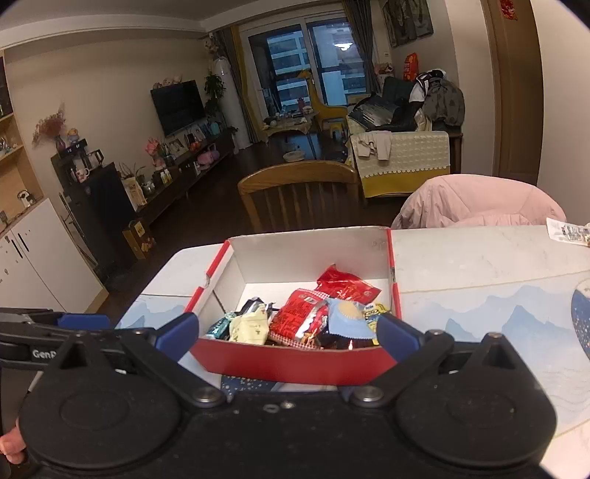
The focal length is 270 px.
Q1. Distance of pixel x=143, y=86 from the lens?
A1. About 262cm from the camera.

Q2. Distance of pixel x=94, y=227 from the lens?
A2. About 193cm from the camera.

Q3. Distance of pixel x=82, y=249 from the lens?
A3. About 195cm from the camera.

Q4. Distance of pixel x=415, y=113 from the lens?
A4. About 165cm from the camera.

